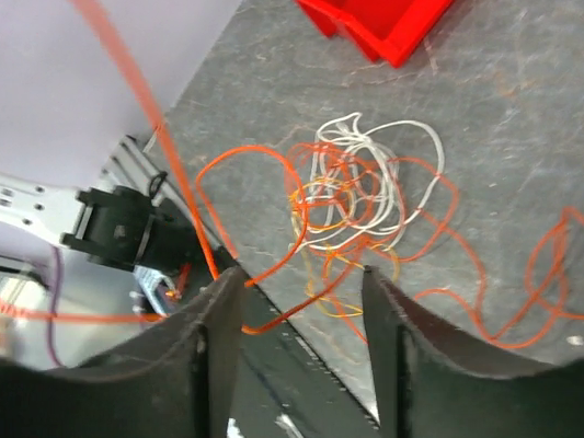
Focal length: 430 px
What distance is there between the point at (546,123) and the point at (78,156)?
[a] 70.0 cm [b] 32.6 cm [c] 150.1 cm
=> [a]
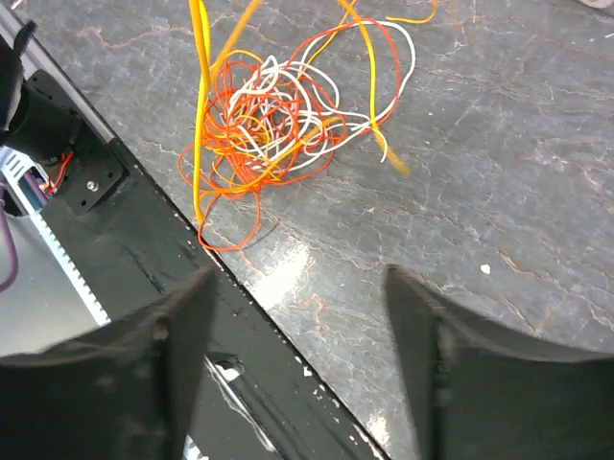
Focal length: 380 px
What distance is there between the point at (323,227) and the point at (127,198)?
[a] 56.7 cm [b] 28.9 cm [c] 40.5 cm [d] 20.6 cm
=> [d]
